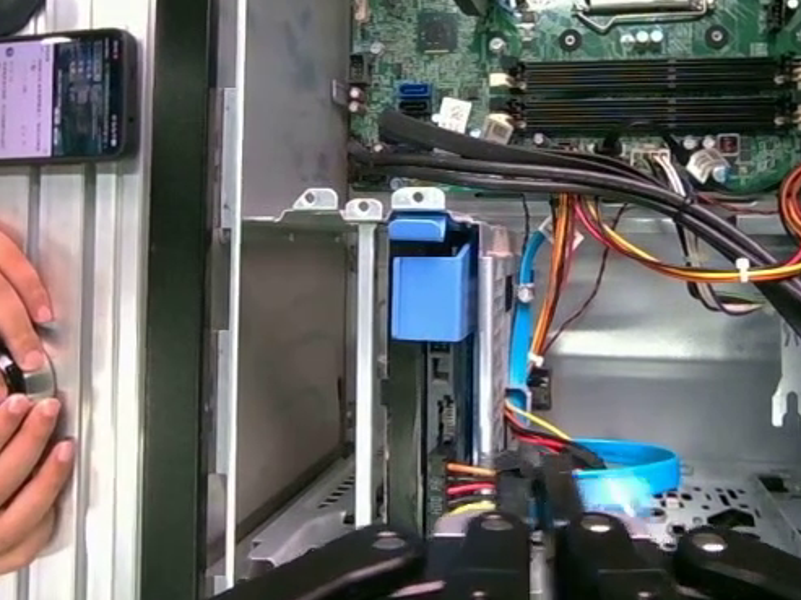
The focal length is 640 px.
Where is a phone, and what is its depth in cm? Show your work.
Position in the image: (56, 95)
Edge pixels: (56, 33), (56, 163)
Apparent size = 163 - 33 = 130 px
True size: about 8.0 cm
Depth = focal length * true size / apparent size = 640 * 8.0 / 130 = 39.4 cm
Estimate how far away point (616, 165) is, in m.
0.281
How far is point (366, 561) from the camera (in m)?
0.096
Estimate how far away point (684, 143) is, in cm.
32.0
